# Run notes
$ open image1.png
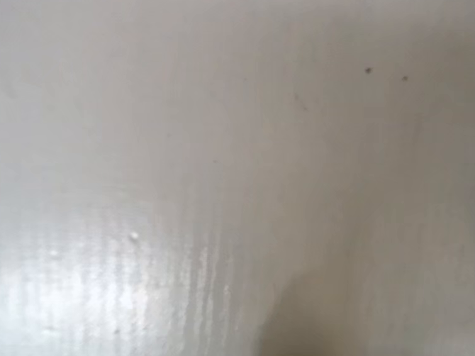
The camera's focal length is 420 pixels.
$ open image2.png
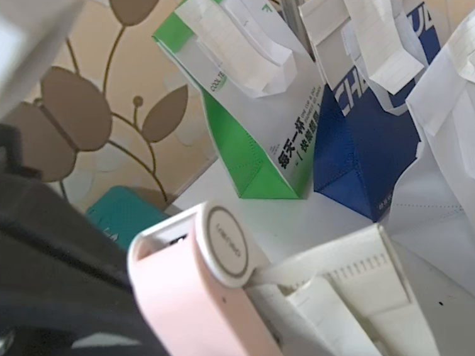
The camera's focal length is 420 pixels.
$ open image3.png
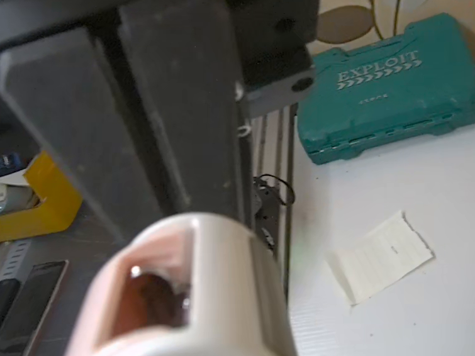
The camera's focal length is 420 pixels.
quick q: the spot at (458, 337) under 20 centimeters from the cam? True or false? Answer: False
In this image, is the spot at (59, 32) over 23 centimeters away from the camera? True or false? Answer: False
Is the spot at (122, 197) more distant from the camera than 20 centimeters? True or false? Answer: False
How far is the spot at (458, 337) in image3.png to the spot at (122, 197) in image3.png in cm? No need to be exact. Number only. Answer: 38
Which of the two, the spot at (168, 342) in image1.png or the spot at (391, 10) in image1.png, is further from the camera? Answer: spot at (168, 342) in image1.png
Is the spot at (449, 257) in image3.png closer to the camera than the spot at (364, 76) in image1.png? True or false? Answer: False
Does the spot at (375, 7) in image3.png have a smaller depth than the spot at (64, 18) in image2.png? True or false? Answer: False
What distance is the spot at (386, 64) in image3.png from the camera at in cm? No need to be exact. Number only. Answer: 57
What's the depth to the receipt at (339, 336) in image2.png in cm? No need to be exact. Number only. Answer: 13
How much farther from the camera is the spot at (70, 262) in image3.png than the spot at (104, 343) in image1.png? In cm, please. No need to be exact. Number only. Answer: 59
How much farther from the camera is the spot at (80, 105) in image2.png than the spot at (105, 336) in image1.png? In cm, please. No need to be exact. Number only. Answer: 54
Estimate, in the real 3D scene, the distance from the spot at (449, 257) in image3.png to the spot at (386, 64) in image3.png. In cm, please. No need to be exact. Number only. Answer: 27
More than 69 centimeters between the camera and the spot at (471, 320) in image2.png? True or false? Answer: False
